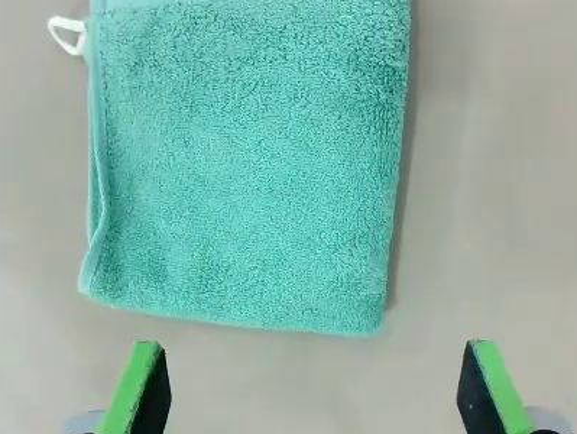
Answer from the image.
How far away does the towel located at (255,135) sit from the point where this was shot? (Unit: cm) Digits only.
25.9

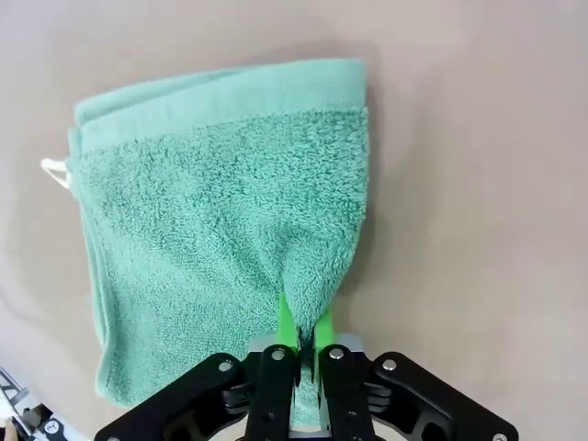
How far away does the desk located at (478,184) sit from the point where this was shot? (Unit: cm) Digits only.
12.7

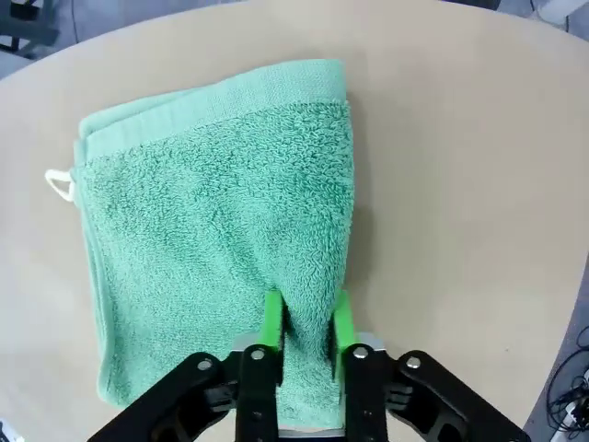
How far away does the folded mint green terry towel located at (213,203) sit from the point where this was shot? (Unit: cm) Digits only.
15.0

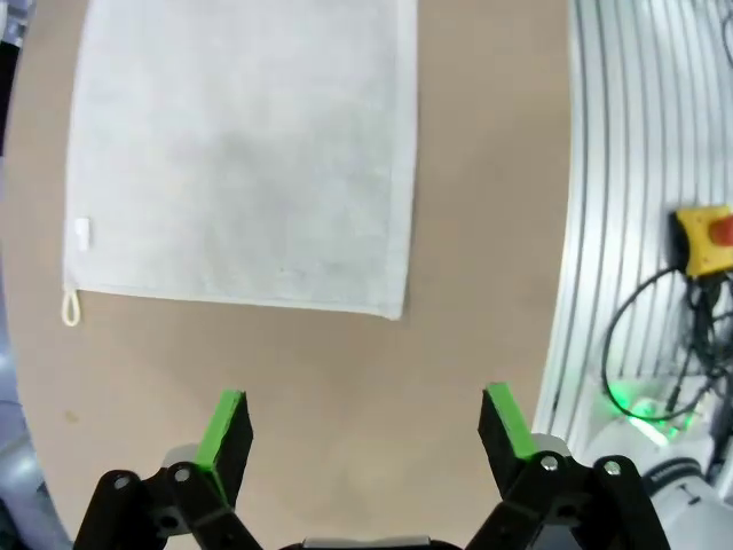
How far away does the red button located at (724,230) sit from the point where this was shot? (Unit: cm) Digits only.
33.8

